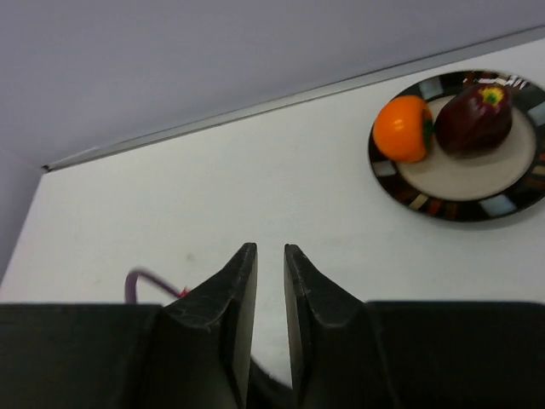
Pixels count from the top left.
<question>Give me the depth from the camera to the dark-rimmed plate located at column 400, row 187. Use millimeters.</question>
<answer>422 mm</answer>
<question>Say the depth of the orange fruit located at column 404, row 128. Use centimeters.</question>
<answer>38.8 cm</answer>
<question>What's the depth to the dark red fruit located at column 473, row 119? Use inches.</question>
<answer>14.0 in</answer>
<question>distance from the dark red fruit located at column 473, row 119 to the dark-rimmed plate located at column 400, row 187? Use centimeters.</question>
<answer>11.0 cm</answer>
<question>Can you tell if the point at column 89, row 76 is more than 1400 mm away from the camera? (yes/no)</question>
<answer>No</answer>
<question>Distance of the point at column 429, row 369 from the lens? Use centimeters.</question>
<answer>3.0 cm</answer>
